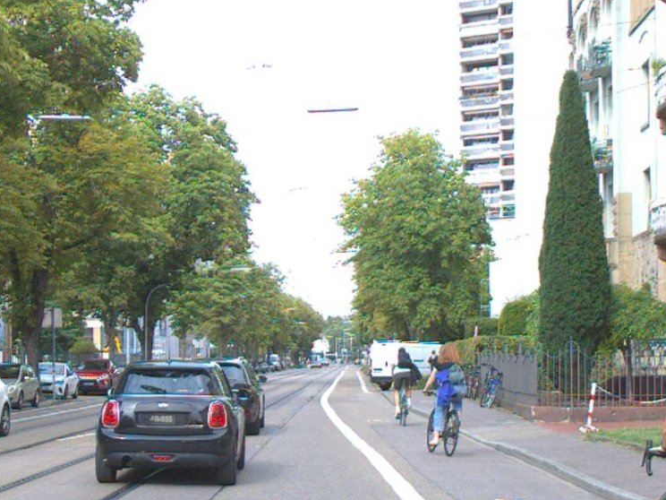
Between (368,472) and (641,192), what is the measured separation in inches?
1329

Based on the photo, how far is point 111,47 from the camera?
122 feet

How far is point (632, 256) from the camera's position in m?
52.3

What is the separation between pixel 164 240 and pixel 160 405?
56246 millimetres

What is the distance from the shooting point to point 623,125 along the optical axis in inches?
2071

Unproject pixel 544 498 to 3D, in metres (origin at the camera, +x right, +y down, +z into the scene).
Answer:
(2.34, 2.62, 16.07)

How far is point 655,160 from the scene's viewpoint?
4873 centimetres

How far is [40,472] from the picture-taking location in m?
18.6

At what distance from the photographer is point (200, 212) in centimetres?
7992

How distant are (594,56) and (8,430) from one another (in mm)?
32406

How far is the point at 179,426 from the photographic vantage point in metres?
16.3

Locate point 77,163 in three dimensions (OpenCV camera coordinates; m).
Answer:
(-9.17, -2.95, 51.63)

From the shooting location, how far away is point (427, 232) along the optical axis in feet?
262

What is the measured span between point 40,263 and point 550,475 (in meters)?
30.4

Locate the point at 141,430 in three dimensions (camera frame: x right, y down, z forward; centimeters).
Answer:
(-219, 196, 1635)

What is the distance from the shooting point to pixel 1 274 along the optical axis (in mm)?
51129

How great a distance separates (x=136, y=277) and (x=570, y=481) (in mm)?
56049
